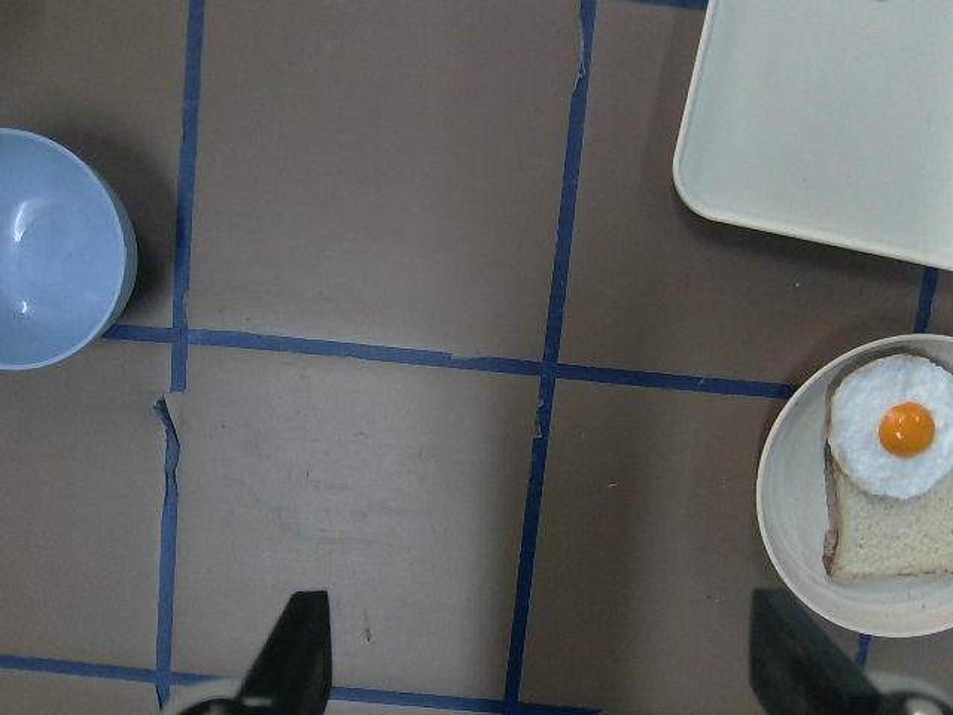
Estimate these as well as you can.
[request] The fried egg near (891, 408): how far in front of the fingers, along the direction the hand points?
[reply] About 269 millimeters.
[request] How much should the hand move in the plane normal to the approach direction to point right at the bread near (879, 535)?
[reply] Shift 248 millimeters to the right and 87 millimeters down.
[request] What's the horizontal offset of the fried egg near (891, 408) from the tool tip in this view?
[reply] 244 millimeters to the right or so.
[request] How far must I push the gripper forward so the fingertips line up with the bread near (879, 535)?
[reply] About 281 millimeters along the axis.
